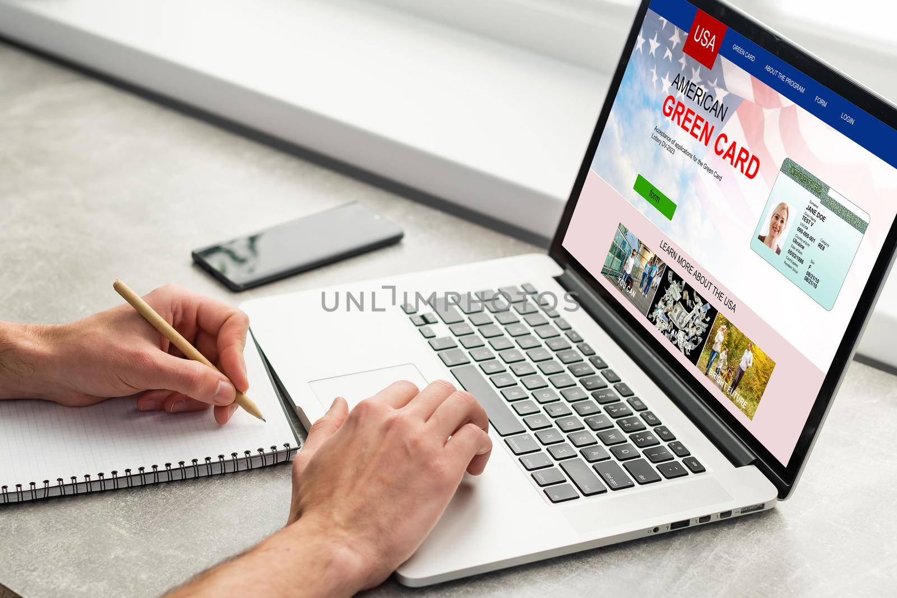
<question>distance camera the spot at (744, 458)
No need to be exact.</question>
<answer>approximately 0.87 metres</answer>
<question>For my depth test, please say which of the laptop keyboard at (550, 394) and the smartphone at (297, 246) is the farther object.</question>
<answer>the smartphone</answer>
<question>Given the laptop key at (488, 400) and the spot at (448, 145), return the one closer to the camera.</question>
<answer>the laptop key at (488, 400)</answer>
